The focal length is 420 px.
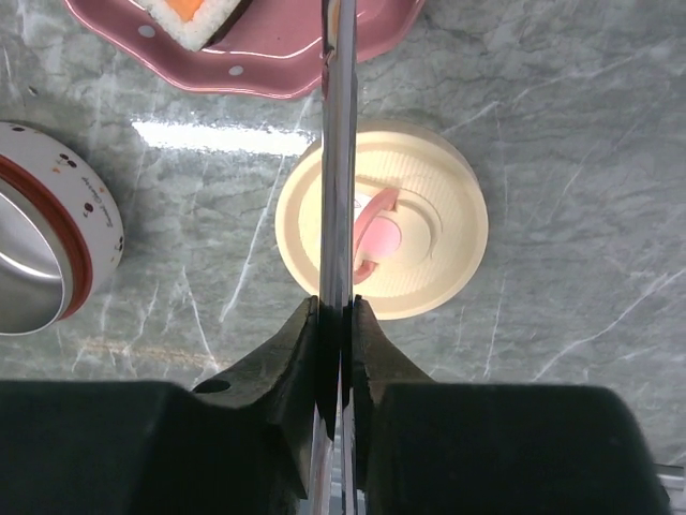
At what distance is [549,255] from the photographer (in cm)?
24.8

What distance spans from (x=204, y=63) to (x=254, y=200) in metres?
0.078

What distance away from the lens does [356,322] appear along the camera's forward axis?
118mm

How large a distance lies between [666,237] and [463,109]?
0.138 metres

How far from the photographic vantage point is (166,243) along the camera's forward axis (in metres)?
0.271

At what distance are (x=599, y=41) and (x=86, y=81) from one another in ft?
0.837

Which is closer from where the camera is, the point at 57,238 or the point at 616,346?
the point at 57,238

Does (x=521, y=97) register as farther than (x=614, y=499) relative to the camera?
Yes

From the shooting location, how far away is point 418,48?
19.8cm

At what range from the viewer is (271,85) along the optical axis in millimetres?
194

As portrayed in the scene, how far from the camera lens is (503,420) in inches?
1.29

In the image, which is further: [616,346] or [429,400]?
[616,346]

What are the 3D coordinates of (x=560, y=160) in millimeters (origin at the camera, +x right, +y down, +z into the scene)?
(109, -49, 219)

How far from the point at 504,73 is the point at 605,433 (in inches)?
7.99

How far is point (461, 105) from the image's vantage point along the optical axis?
0.688 ft

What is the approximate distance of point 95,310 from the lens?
308 mm

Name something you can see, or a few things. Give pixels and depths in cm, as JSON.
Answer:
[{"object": "cream lid", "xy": [429, 247], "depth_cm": 23.7}, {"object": "red plate", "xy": [268, 67], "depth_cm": 19.6}]

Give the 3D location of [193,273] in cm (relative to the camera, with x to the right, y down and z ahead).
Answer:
(-10.5, 1.2, 28.1)
